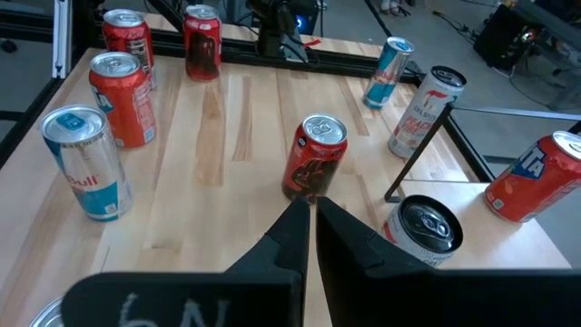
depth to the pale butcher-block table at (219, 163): 44 cm
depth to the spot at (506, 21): 282 cm
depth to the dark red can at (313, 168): 35 cm
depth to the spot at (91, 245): 33 cm
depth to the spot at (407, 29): 320 cm
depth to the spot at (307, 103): 59 cm
